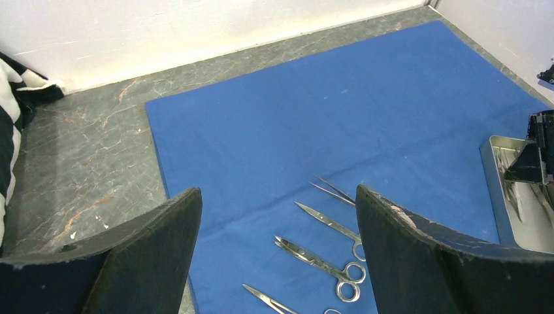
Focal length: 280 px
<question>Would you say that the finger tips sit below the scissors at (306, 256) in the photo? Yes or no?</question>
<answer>No.</answer>
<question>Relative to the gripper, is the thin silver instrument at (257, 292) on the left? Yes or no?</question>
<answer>yes</answer>
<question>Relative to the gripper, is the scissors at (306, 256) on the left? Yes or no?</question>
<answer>no</answer>
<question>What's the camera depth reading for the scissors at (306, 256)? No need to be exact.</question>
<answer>I'd estimate 16 inches.</answer>
